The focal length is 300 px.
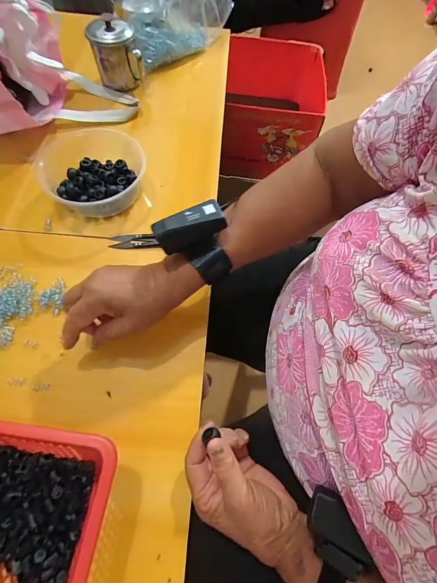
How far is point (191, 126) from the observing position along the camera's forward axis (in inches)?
27.41

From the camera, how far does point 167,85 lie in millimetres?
618

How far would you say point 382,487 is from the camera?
0.635 ft

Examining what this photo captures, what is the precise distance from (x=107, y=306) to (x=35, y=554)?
0.735 feet

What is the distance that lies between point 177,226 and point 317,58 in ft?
3.55

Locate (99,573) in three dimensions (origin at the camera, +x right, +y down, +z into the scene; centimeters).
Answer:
(-10.8, 25.6, 29.7)

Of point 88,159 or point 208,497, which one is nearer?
point 208,497

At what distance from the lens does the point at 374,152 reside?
23.5cm

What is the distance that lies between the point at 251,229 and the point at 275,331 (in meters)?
0.12

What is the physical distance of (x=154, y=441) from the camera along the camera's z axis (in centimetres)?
34.3

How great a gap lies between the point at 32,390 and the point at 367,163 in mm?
412

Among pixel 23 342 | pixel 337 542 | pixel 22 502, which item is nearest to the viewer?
pixel 337 542

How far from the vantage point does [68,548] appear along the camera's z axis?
0.29m

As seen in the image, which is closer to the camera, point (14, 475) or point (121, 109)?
point (14, 475)

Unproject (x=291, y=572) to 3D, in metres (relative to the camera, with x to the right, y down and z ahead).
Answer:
(0.062, 0.235, 0.267)

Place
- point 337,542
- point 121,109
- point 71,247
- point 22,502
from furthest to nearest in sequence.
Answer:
point 121,109, point 71,247, point 22,502, point 337,542

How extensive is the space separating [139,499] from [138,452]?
40 mm

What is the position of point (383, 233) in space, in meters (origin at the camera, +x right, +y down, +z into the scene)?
(0.120, -0.043, 0.216)

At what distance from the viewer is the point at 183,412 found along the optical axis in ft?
1.16

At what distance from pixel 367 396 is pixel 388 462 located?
0.04 m

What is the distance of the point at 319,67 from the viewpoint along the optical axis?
3.338 feet

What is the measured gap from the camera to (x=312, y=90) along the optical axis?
3.601ft

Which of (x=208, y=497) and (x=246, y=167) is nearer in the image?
(x=208, y=497)
